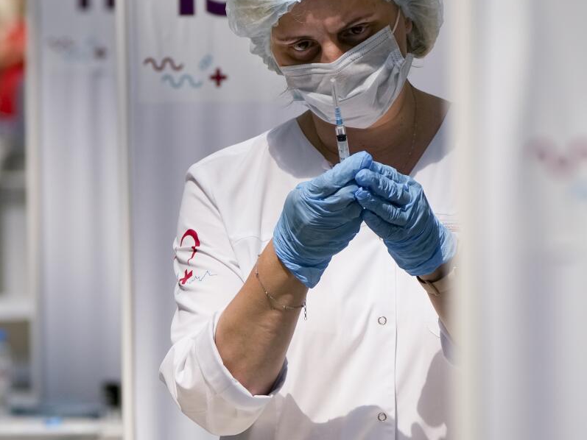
### Estimate the blue latex glove at pixel (319, 220)'s real width, not how big it looks in the image.
A. 9 cm
B. 4 cm
A

### What's the camera depth reading for the blue latex glove at pixel (319, 220)?
A. 88 cm
B. 184 cm
B

